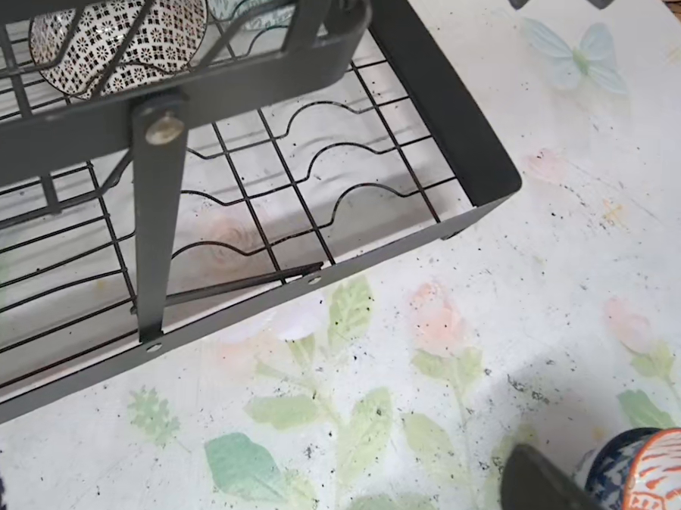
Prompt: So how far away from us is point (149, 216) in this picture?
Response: About 13.2 cm

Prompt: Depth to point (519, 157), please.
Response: About 46.3 cm

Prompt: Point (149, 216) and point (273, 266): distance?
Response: About 21.8 cm

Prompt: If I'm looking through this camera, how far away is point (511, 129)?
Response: About 47.0 cm

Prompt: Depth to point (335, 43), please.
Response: About 11.1 cm

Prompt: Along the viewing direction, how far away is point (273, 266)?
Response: About 35.0 cm

